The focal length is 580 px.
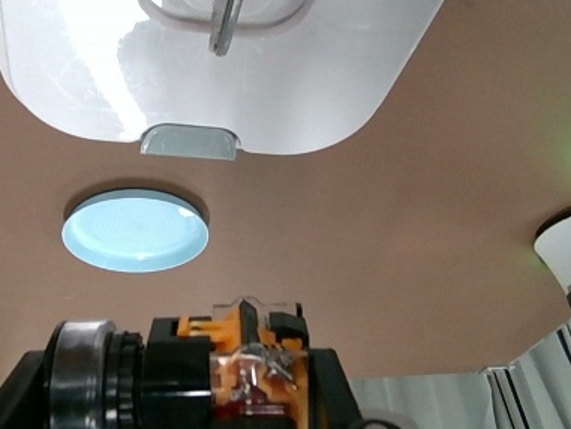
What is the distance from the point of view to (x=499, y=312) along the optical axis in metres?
1.12

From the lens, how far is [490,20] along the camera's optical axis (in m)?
0.52

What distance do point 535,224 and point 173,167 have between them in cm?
51.8

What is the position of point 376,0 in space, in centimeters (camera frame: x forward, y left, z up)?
(30.1, -4.8, 11.2)

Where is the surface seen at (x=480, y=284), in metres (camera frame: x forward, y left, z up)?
(1.000, -0.313, -0.111)

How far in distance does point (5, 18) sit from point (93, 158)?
345 millimetres

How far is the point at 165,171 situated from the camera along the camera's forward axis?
0.65 metres

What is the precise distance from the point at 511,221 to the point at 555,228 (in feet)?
0.18

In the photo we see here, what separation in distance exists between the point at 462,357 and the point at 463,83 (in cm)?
87.6

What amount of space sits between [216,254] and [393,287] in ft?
1.04

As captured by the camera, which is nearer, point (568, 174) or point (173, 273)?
point (568, 174)

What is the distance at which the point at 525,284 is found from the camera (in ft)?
3.34

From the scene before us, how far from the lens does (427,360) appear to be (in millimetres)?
1309

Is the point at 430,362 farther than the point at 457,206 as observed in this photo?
Yes

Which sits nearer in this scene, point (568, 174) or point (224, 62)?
point (224, 62)

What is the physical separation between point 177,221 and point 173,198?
49 millimetres

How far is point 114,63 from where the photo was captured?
0.31 metres

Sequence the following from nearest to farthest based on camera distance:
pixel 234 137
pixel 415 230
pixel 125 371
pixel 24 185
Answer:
pixel 125 371 → pixel 234 137 → pixel 24 185 → pixel 415 230

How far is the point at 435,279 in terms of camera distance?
97.1 cm

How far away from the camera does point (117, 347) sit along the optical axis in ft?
0.49

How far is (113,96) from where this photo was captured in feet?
1.08

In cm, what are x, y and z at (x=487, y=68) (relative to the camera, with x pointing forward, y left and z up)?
(57.4, -19.4, 14.2)

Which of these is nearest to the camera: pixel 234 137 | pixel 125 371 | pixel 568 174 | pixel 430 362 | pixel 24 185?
pixel 125 371
